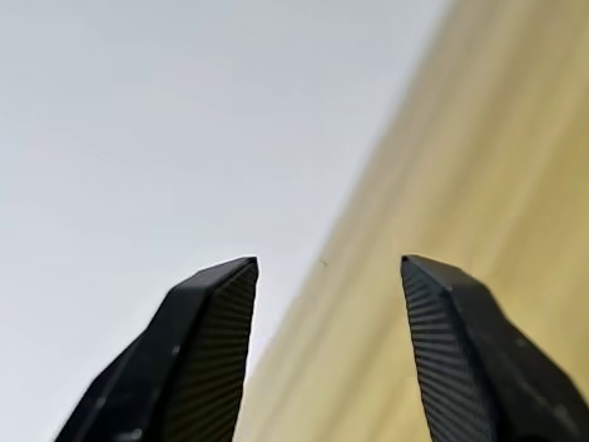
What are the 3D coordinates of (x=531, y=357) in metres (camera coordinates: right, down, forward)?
(0.037, 0.022, 0.058)

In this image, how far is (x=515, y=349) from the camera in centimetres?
5.8

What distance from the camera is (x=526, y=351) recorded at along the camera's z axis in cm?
5.8

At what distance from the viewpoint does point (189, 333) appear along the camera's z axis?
63 mm

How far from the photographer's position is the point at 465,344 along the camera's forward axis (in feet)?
0.197

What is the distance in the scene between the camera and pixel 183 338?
0.062m

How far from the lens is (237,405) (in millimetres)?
81

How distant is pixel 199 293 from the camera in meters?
0.070

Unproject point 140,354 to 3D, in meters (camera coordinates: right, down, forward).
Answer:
(-0.024, 0.021, 0.061)

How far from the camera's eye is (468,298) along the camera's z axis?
0.220 ft

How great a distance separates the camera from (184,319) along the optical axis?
65mm
